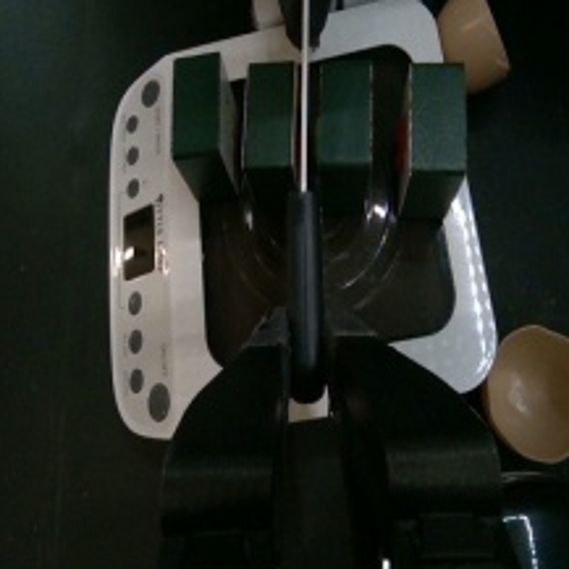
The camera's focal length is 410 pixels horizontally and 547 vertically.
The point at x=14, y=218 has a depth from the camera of 25.4 cm.
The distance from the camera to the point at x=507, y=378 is 19.4 cm.
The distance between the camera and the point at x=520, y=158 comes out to 22.1 cm.
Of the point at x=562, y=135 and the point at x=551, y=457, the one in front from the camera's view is the point at x=551, y=457.
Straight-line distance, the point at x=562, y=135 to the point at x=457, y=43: 6.8 cm.
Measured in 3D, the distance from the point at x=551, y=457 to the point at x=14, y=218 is 30.8 cm.
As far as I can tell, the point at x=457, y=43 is 21.6 cm from the camera.
